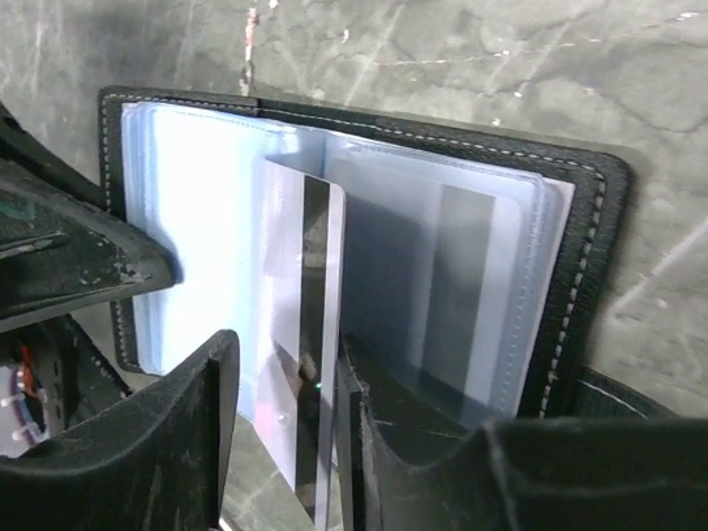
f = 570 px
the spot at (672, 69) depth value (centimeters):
9.6
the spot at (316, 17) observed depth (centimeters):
14.7
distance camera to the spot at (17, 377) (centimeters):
41.4
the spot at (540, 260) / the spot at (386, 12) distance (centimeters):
6.7
